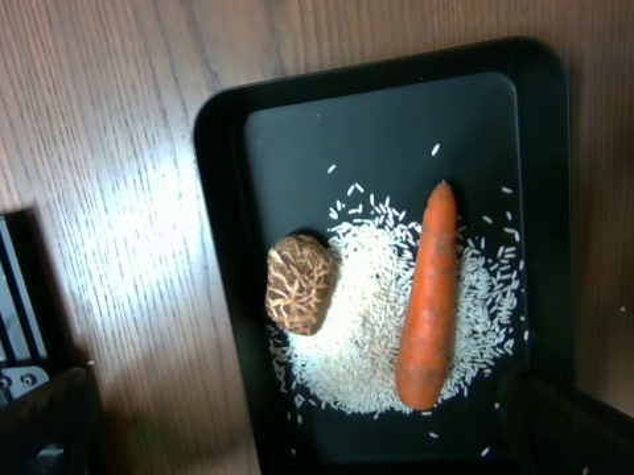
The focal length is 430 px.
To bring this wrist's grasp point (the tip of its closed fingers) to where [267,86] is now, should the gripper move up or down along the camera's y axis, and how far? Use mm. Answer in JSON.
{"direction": "up", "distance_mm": 111}

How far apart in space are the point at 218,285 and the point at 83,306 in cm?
10.5

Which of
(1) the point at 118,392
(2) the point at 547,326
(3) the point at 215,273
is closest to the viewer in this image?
(2) the point at 547,326

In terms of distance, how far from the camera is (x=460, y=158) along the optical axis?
25.1 cm

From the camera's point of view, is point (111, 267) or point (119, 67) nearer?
point (119, 67)

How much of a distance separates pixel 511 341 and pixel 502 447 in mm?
80

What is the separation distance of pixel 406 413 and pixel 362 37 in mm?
241

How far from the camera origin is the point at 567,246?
22.1 centimetres

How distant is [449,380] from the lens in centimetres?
28.5

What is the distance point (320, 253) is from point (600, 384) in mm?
198

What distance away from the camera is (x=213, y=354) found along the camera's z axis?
0.991 ft

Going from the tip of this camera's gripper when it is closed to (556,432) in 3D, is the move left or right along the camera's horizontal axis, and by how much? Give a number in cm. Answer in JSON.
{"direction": "right", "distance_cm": 4.8}

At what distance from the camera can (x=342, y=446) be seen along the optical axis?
0.305m

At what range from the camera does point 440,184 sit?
0.249 meters

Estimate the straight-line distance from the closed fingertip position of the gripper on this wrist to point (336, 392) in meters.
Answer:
0.213

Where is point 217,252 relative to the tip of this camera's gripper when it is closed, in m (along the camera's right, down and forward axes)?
(-0.052, -0.025, 0.149)

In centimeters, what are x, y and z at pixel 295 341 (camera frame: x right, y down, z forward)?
(-1.5, 7.0, 28.8)

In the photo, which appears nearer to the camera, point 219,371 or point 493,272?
point 493,272

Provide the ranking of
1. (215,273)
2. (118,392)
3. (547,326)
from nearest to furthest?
(547,326) < (215,273) < (118,392)

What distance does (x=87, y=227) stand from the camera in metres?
0.288

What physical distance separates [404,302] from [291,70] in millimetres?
157

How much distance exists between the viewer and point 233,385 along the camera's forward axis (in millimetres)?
307

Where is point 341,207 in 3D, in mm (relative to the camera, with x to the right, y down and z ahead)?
(15, -18, 264)

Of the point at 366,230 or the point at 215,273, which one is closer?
the point at 366,230

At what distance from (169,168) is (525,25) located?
22.2cm

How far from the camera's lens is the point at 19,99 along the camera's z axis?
0.888 ft

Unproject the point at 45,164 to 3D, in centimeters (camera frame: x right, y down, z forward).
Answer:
(-18.3, -4.9, 28.0)
